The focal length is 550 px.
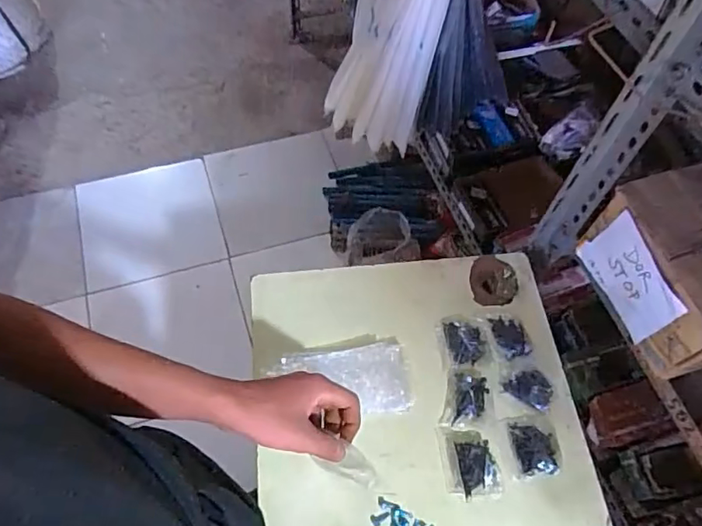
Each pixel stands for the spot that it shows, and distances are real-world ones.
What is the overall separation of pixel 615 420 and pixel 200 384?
26.36 inches

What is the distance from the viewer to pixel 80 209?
1.71 m

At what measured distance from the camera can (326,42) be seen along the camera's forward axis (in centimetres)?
224.7

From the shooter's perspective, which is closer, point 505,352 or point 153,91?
point 505,352

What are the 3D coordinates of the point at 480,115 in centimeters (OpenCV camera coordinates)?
(25.9, -29.4, 110.0)

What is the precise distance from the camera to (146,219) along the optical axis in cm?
170.5

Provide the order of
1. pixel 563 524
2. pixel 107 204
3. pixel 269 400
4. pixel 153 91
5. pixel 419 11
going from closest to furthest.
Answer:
pixel 269 400
pixel 563 524
pixel 419 11
pixel 107 204
pixel 153 91

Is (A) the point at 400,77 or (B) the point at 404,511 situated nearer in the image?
(B) the point at 404,511

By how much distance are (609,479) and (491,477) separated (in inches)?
12.90

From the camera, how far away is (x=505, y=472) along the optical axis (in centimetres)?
63.4

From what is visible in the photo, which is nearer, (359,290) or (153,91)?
(359,290)

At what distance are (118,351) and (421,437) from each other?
0.37 meters

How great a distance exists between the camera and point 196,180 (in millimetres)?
1771

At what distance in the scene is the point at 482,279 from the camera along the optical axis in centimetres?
76.6

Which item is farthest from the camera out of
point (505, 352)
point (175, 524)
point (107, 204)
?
point (107, 204)

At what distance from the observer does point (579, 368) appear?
86.9cm

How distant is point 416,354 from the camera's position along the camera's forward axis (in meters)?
0.71

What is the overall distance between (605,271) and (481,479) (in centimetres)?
29.9

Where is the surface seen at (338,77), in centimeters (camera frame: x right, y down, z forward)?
(-2.3, -34.3, 102.2)

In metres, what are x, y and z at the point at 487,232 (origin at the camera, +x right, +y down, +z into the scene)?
(0.269, -0.060, 1.076)

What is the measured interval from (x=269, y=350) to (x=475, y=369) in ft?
0.88

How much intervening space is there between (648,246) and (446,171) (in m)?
0.62

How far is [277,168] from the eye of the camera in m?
1.78
